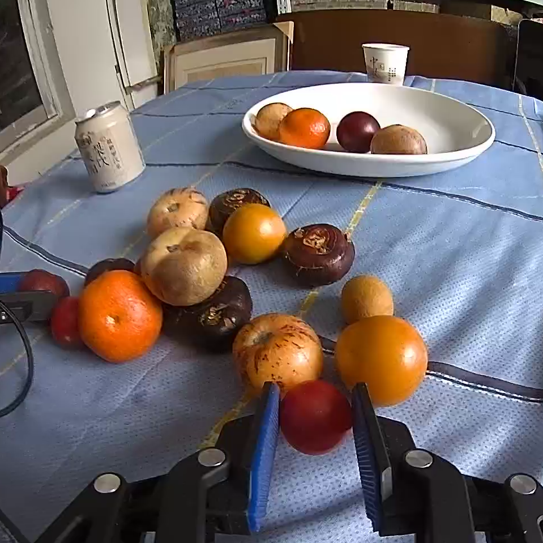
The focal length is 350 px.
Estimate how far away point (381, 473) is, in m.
0.070
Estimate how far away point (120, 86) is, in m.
1.167
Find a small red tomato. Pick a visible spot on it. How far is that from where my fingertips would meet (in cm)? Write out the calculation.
Where the fingertips would meet: pixel (319, 400), depth ≈ 12.9 cm
Small red tomato: pixel (315, 417), depth ≈ 11.7 cm
Forward = object depth - fingertip depth = 11.7 - 12.9 = -1.2 cm
Right of the fingertips ≈ -0.2 cm
Down from the fingertips ≈ 0.3 cm
Straight-line distance = √(forward² + right² + down²) = √((-1.2)² + (-0.2)² + 0.3²) = 1.3 cm
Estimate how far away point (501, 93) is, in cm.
47.3
